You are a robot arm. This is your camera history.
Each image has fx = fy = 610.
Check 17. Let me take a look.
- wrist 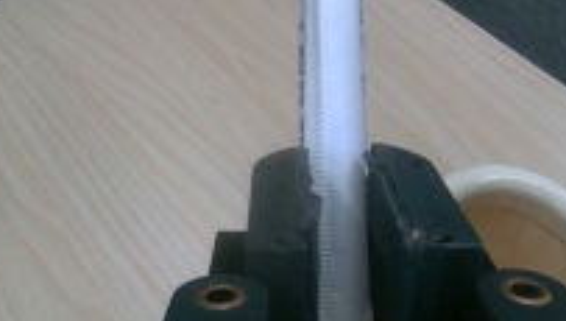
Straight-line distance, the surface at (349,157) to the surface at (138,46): 35.2 centimetres.
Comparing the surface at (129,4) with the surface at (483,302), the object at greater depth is the surface at (129,4).
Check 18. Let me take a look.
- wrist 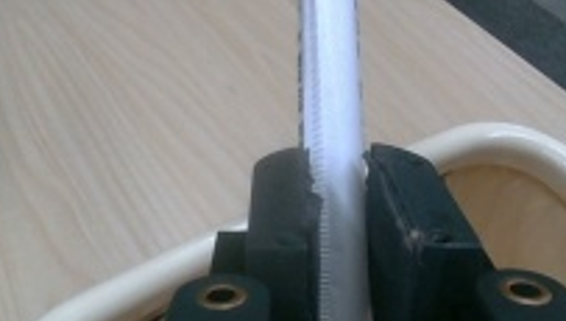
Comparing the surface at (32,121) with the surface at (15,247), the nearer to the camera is the surface at (15,247).
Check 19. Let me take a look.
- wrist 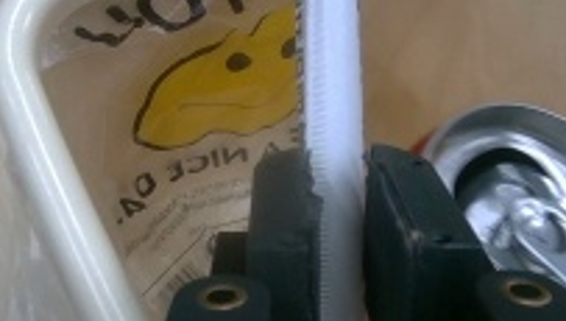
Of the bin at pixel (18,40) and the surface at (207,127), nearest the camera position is the bin at pixel (18,40).
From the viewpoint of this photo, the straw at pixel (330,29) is 9.9 centimetres away.
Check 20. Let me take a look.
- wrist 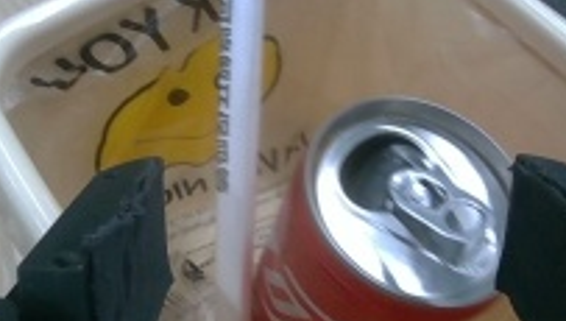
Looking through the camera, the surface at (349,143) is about 14.6 centimetres away.
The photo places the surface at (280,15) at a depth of 23.0 centimetres.
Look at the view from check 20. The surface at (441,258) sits 13.1 centimetres from the camera.
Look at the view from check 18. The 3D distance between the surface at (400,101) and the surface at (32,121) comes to 23.0 centimetres.
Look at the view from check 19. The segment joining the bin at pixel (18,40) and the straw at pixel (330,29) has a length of 5.9 centimetres.
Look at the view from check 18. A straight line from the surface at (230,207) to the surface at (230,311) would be 26.4 centimetres long.
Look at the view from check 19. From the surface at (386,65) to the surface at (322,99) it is 14.7 centimetres.
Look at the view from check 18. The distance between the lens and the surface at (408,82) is 40.8 centimetres.
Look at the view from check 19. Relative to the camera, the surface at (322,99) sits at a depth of 9.6 centimetres.
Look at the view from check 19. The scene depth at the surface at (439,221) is 7.8 centimetres.
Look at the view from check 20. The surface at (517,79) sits 20.1 centimetres from the camera.
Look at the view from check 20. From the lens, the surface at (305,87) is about 27.0 centimetres away.
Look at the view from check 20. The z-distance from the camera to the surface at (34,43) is 15.9 centimetres.
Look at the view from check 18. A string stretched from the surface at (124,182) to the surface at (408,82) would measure 19.8 centimetres.
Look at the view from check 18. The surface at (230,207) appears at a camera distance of 32.9 centimetres.
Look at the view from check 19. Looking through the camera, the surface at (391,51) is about 23.1 centimetres away.
